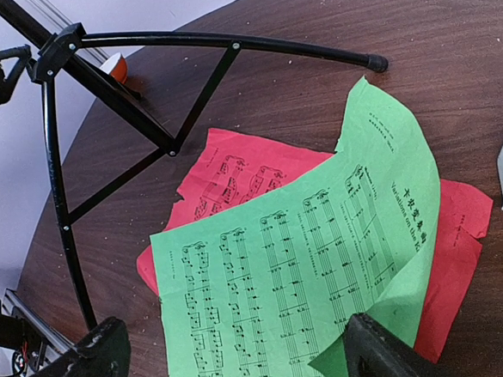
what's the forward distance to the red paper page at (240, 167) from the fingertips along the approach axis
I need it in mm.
221 mm
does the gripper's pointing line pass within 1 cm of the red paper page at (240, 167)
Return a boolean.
false
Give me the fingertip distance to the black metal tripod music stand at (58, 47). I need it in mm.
263 mm
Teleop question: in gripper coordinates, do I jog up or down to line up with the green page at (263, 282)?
down
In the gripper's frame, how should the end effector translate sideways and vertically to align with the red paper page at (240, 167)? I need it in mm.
right 7 mm and down 23 mm
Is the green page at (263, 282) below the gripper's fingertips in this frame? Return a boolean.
false
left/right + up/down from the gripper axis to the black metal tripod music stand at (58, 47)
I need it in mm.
left 157 mm and up 112 mm
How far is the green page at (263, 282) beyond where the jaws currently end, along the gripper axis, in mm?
118 mm
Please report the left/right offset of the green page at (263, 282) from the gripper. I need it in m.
right 0.025 m
